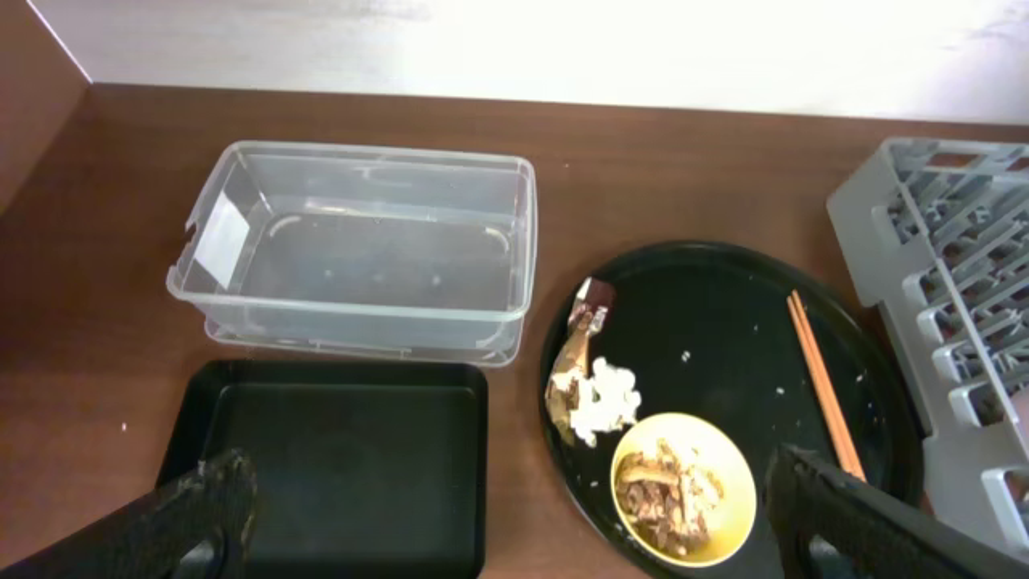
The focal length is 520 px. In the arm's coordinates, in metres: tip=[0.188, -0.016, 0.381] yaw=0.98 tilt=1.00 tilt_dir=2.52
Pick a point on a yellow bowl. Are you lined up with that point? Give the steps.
Yellow bowl: pixel (687, 433)
Going straight down, the gripper lands at: (489, 573)
Offset right in the picture ≈ 0.169 m
Offset up in the picture ≈ 0.110 m
Picture right, in the arm's axes = (cos(yaw), sin(yaw)) = (cos(0.98), sin(0.98)) = (0.557, 0.830)
Picture up, in the arm's axes = (-sin(yaw), cos(yaw)) = (-0.830, 0.557)
Move = offset right × picture right + offset up × picture up = 0.169 × (0.557, 0.830) + 0.110 × (-0.830, 0.557) = (0.003, 0.202) m
Target = tip + move = (0.188, -0.016) + (0.003, 0.202) = (0.191, 0.186) m
Length of the move = √(0.003² + 0.202²) = 0.202 m
Lined up (within 0.02 m)? 0.202 ≥ 0.02, so no
